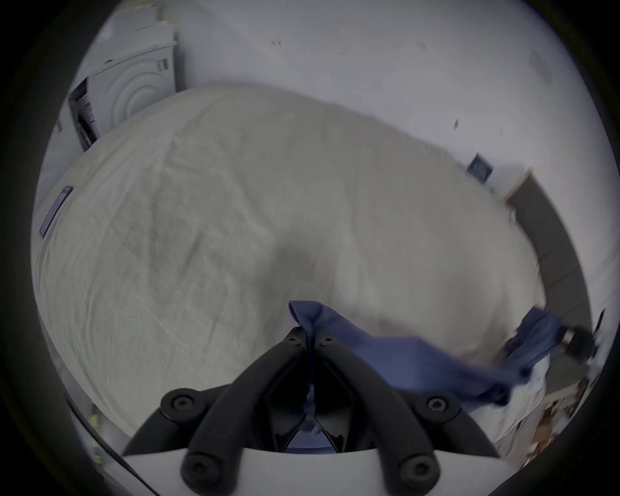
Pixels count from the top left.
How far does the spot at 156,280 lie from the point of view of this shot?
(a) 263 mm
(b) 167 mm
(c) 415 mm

b

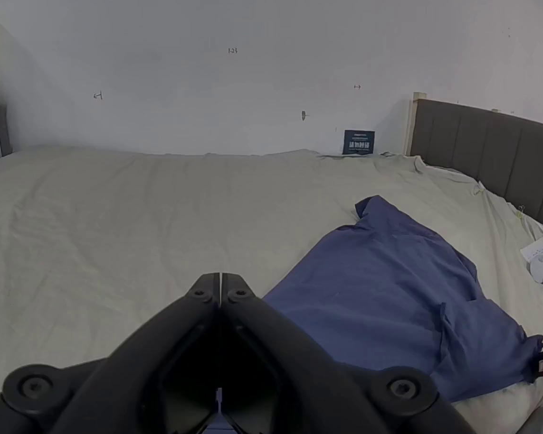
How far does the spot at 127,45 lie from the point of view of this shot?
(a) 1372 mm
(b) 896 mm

b

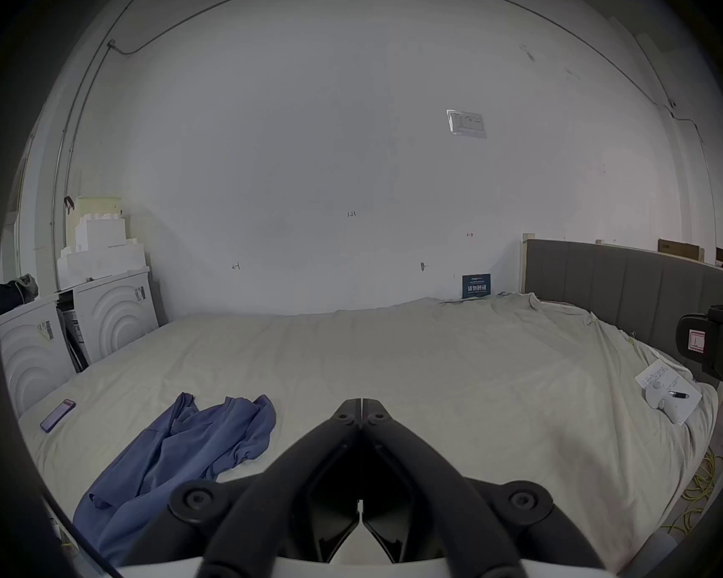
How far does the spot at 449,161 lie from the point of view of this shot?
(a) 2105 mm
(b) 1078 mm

b

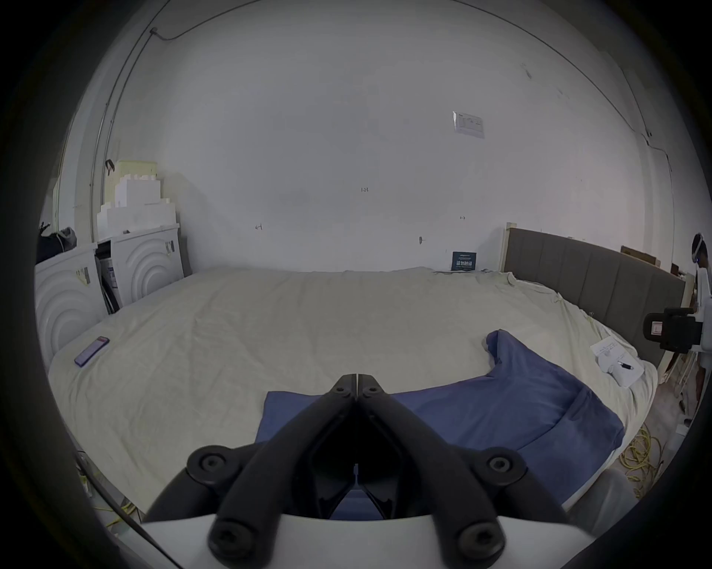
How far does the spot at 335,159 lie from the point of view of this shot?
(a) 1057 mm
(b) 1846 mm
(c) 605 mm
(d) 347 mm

a

